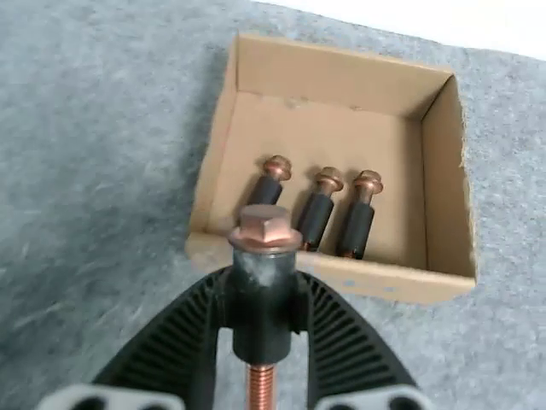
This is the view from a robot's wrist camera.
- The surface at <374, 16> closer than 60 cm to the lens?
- Yep.
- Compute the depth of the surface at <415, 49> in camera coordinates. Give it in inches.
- Roughly 13.5 in.
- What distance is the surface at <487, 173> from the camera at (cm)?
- Roughly 29.3 cm.
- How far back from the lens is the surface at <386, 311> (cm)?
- Roughly 23.8 cm.
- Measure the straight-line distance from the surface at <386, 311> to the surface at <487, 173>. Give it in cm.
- Roughly 13.9 cm.
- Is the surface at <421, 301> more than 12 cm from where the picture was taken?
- Yep.
